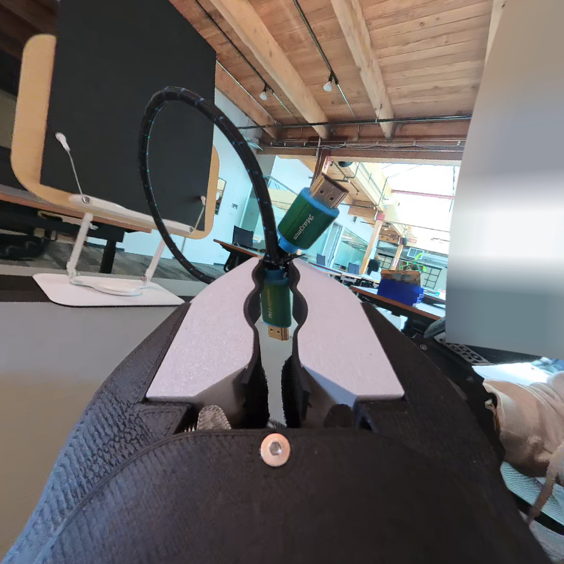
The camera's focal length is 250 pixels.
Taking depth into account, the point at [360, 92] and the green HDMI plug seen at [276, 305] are 4.75 m apart.
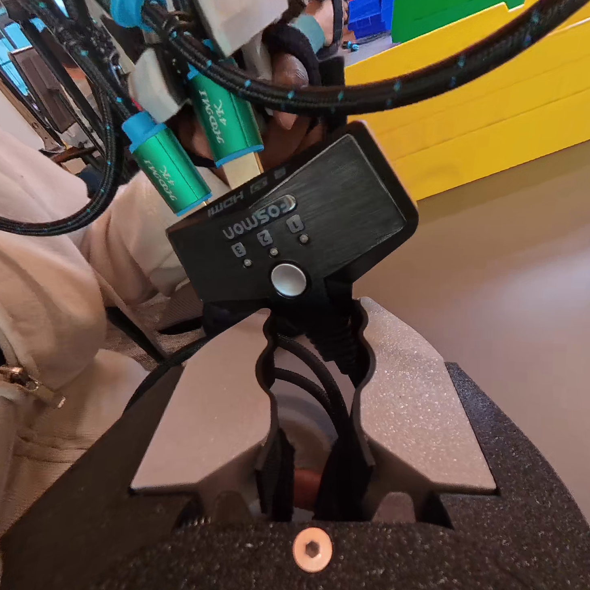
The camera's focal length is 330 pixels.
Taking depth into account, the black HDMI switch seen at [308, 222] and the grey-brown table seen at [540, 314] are 0.17 m apart.
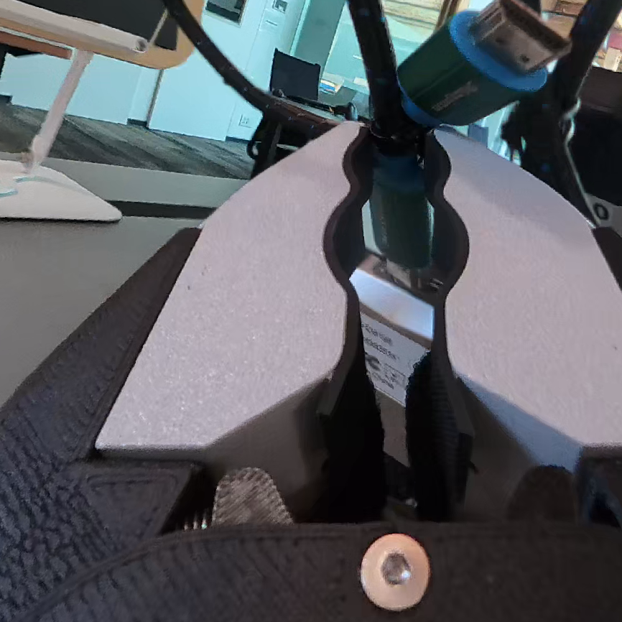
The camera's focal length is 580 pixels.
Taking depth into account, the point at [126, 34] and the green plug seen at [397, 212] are 0.48 m apart.
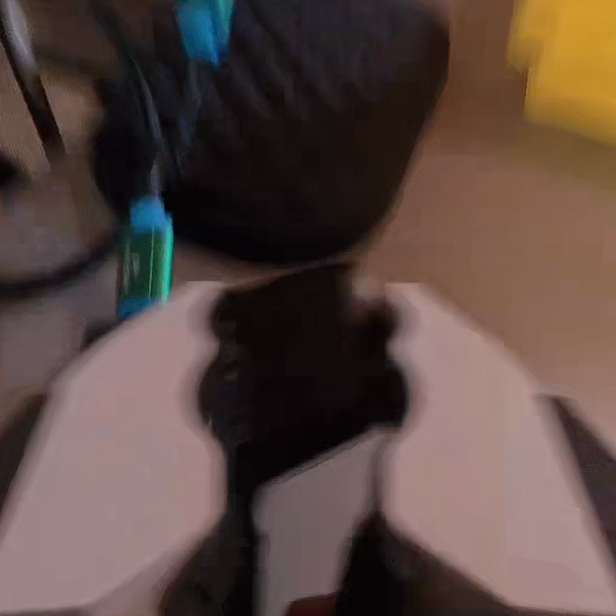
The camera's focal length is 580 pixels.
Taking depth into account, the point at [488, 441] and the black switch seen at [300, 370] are 0.04 m apart.
